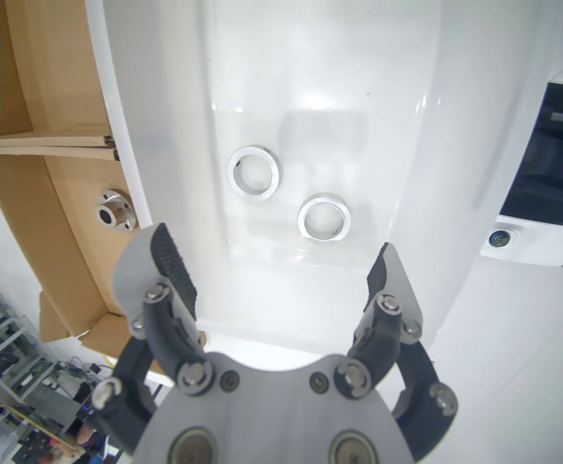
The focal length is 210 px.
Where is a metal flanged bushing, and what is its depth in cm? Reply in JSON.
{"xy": [251, 193], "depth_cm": 19.8}
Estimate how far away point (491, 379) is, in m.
0.288
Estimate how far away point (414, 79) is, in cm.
14.4
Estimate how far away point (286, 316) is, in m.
0.284
